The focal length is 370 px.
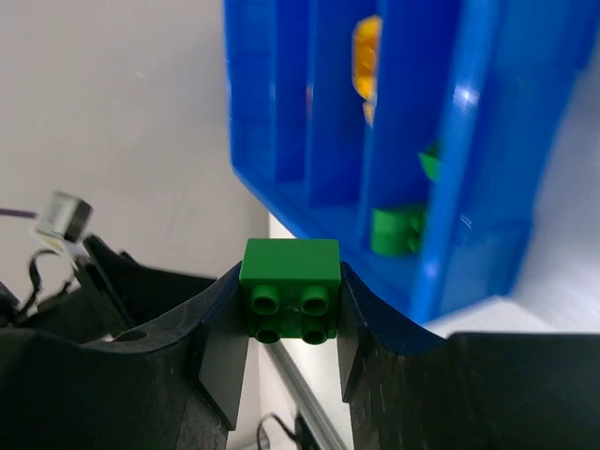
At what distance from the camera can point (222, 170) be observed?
0.60 m

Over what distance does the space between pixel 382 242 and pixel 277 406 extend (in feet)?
1.98

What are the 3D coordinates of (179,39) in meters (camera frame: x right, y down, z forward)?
(-0.179, -0.253, 0.505)

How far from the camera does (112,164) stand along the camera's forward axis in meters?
0.53

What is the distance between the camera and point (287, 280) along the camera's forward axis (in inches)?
4.65

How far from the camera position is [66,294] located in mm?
333

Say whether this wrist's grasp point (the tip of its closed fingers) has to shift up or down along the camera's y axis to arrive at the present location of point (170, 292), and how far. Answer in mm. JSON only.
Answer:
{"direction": "down", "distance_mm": 42}

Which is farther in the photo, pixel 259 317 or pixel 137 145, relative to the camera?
pixel 137 145

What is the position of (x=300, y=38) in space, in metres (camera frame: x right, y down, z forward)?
(-0.007, -0.174, 0.348)

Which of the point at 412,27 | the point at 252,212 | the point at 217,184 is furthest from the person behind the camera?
the point at 252,212

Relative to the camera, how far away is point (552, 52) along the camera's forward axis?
15.6cm

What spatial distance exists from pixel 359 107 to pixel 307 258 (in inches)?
8.70

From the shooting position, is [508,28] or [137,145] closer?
[508,28]

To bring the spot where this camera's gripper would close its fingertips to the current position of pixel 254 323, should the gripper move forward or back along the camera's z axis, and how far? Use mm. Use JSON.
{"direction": "back", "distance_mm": 20}

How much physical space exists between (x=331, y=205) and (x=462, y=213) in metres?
0.18

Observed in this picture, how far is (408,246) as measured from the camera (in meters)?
0.26

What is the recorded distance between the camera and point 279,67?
0.35 m

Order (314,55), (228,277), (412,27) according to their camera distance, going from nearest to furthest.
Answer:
1. (228,277)
2. (412,27)
3. (314,55)

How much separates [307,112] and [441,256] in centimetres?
25.7

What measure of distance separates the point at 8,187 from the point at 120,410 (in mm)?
577

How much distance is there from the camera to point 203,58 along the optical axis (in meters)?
0.53

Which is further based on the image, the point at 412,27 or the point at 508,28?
the point at 412,27

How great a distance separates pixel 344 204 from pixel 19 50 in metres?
0.44

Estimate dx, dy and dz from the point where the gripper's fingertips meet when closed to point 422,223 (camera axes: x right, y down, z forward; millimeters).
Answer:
(83, -18, 101)

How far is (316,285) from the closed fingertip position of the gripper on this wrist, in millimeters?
31

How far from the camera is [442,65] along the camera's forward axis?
0.765ft

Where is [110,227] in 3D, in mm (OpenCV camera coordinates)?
(-302, 8, 556)
